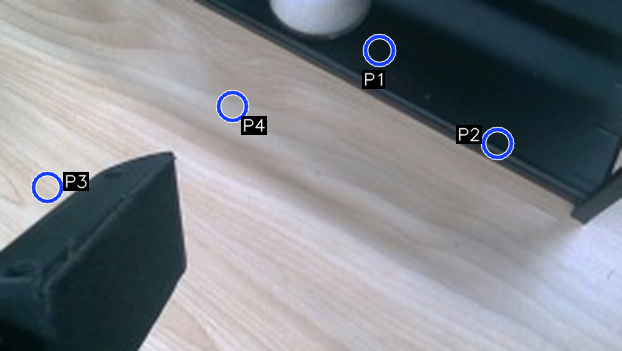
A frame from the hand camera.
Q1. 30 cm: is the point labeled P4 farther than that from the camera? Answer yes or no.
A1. Yes.

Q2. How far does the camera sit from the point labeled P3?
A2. 36.1 cm from the camera.

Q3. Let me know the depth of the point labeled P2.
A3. It's roughly 34.9 cm from the lens.

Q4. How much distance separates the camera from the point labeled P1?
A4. Roughly 38.3 cm.

